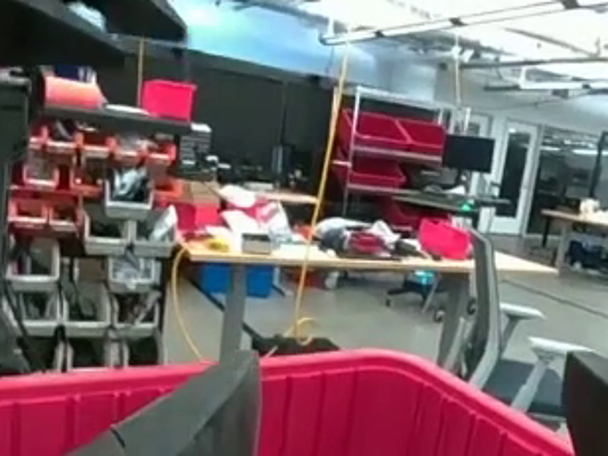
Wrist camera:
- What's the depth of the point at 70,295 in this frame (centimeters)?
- 212.9 cm
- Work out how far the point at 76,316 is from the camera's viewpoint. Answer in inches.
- 84.0 in
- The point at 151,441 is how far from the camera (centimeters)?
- 7.1 cm
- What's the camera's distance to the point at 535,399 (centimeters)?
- 202.3 cm
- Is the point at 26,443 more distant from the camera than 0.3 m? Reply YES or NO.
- YES
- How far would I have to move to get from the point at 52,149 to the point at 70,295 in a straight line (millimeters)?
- 477 mm
